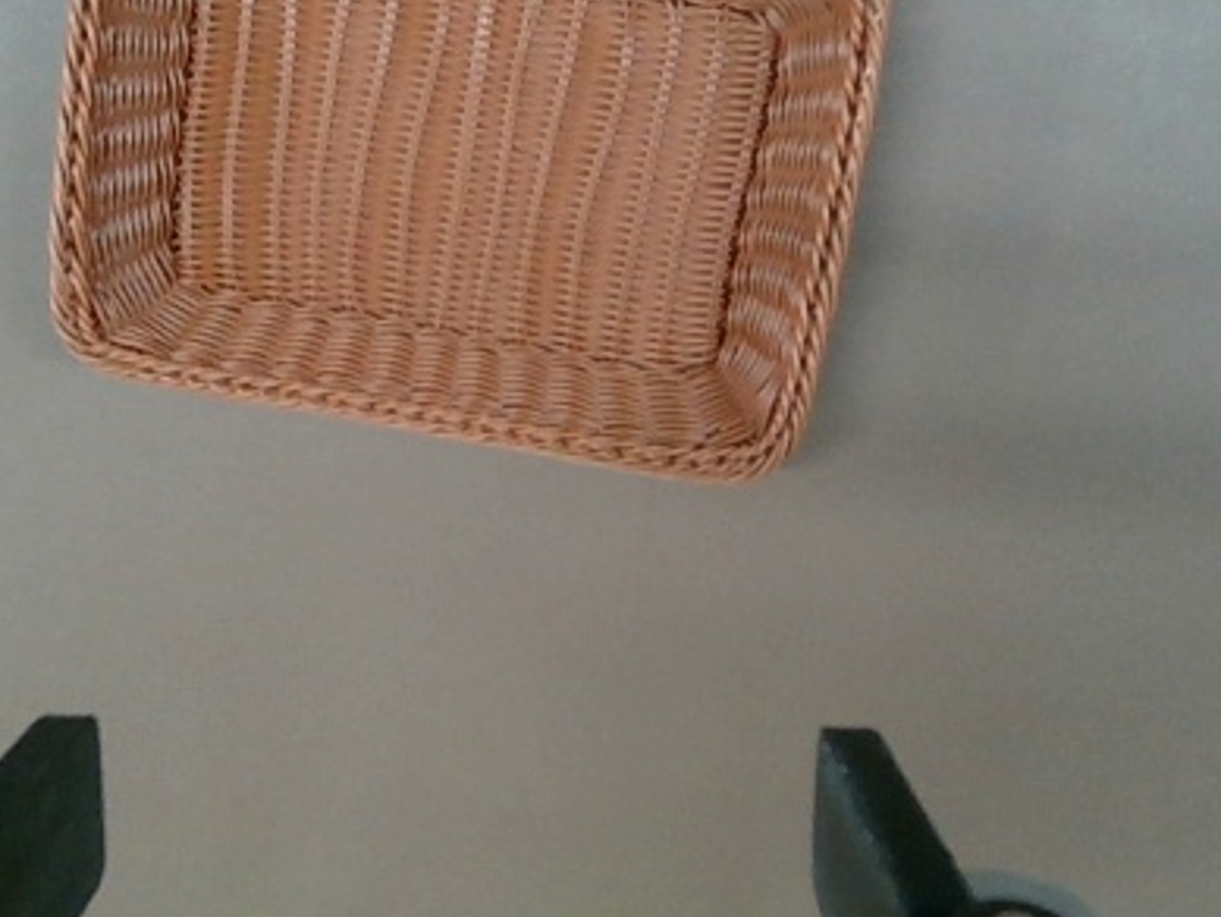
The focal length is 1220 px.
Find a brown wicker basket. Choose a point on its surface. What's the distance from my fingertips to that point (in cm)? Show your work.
Where the fingertips would meet: at (460, 794), depth ~ 16.4 cm
Brown wicker basket: at (447, 146), depth ~ 57.9 cm
Forward = object depth - fingertip depth = 57.9 - 16.4 = 41.5 cm
Right of the fingertips ~ -3.2 cm
Down from the fingertips ~ -15.1 cm
Straight-line distance = sqrt(forward**2 + right**2 + down**2) = sqrt(41.5**2 + (-3.2)**2 + (-15.1)**2) = 44.3 cm
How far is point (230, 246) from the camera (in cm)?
59.3
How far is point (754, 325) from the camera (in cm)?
57.3
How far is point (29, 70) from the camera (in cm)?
58.1
